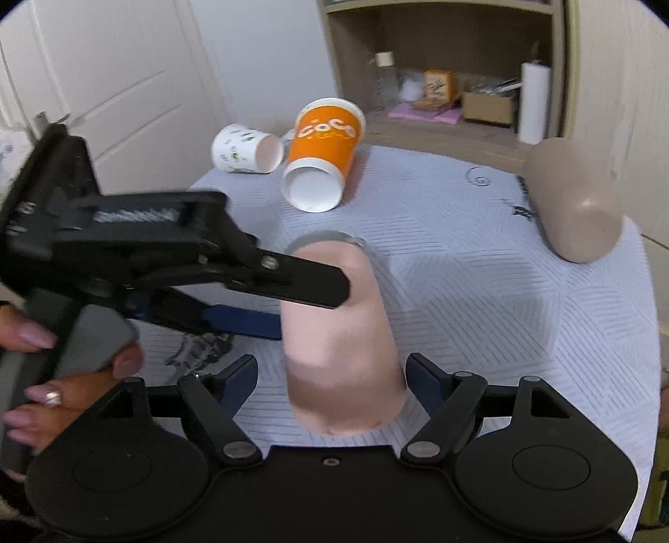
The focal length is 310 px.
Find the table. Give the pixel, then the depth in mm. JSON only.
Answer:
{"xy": [480, 293], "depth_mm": 211}

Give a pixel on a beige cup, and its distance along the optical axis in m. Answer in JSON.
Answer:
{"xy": [573, 200], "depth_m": 0.174}

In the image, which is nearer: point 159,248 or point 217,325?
point 159,248

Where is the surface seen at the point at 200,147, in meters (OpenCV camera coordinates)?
(-0.599, -0.661, 1.244)

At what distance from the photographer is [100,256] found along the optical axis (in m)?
0.099

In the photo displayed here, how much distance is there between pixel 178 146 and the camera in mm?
1149

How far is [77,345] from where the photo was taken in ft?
0.381

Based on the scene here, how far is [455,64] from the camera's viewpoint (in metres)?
0.620

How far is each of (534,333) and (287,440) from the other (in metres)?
0.176

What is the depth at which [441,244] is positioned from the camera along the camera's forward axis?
0.250 meters

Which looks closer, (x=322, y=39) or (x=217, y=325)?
(x=217, y=325)

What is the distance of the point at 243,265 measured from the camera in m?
0.113

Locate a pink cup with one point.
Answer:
(339, 334)

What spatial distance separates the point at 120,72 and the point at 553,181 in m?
1.356

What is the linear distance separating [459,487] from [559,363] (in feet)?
0.568

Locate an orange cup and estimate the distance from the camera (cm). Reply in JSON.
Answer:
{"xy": [322, 153], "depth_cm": 27.6}

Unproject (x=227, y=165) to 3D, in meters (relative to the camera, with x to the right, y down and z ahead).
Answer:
(-0.140, -0.171, 0.384)

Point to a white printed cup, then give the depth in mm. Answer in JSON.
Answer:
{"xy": [246, 148], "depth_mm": 353}

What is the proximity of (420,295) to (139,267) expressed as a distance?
182 millimetres

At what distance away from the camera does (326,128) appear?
294mm

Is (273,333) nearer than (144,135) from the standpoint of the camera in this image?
Yes

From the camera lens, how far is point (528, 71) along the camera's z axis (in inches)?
15.57
